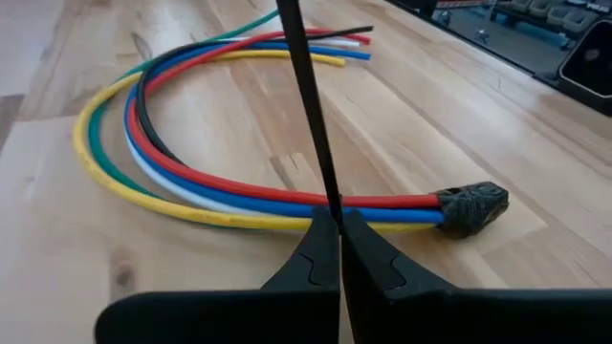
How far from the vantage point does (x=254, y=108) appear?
174 millimetres

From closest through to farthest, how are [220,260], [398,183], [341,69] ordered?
[220,260]
[398,183]
[341,69]

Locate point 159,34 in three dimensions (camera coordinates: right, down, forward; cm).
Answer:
(-11.8, -11.1, 24.3)

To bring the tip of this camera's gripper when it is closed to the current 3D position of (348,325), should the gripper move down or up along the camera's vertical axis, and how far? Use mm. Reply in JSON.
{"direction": "down", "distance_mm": 25}

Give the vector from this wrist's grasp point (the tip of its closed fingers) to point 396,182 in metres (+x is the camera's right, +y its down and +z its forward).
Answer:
(0.028, -0.016, 0.025)

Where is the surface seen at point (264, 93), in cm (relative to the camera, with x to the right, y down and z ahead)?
(-2.7, -5.0, 18.8)

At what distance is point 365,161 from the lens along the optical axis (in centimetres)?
14.4

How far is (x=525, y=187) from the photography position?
5.54 inches

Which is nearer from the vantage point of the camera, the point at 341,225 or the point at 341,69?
the point at 341,225

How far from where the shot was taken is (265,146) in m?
0.150

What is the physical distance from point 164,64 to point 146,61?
0.028 meters

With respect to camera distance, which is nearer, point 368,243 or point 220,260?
point 368,243

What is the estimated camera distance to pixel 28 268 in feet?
0.302

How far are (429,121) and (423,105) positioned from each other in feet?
0.059

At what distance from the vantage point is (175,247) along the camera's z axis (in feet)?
0.340

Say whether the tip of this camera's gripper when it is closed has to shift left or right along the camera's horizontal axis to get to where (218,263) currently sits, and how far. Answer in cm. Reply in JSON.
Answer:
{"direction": "left", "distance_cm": 4.0}

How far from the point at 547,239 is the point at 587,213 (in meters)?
0.031

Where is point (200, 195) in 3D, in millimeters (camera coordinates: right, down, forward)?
(-39, 7, 112)

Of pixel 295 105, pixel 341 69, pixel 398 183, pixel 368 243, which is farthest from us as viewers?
pixel 341 69

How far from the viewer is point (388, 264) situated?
0.068m

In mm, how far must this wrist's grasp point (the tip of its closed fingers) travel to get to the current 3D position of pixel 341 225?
14

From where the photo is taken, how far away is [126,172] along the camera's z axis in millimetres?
129

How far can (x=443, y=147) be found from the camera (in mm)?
157

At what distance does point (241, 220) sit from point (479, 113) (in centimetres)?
16.3

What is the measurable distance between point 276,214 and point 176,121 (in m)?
0.086
